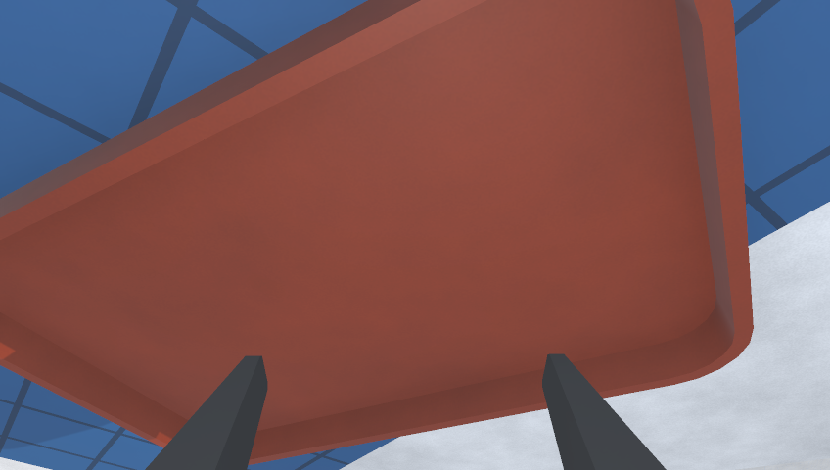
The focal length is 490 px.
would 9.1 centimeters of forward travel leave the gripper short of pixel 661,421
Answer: No
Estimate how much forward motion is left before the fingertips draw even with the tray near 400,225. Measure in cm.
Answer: 2.7 centimeters
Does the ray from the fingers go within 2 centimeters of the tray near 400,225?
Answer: No
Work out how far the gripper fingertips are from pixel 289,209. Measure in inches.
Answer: 2.5 inches
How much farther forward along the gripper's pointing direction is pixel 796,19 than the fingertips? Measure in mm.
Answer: 11 millimeters
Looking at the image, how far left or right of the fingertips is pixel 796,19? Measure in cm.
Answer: Right: 9.2 centimeters
